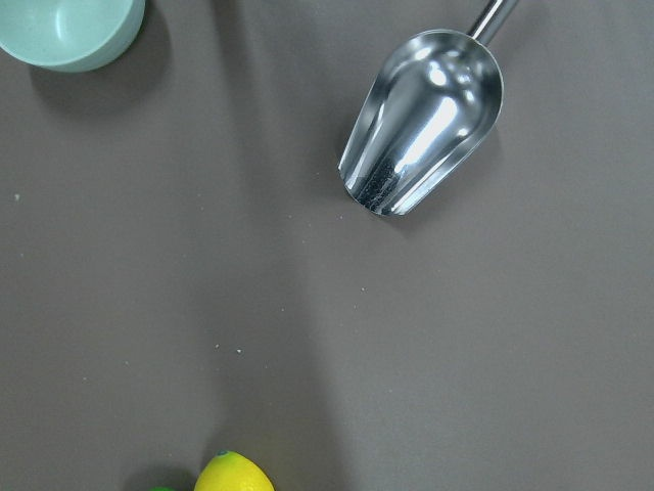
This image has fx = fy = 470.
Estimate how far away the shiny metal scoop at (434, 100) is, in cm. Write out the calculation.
True span: about 9.6 cm
Edges: (379, 73), (489, 128)
Apparent span = sqrt((489 - 379)^2 + (128 - 73)^2) = 123 px
Depth = focal length * true span / apparent span = 470 * 9.6 / 123 = 36.7 cm
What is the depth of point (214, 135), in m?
0.415
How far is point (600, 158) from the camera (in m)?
0.384
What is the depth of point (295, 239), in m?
0.404
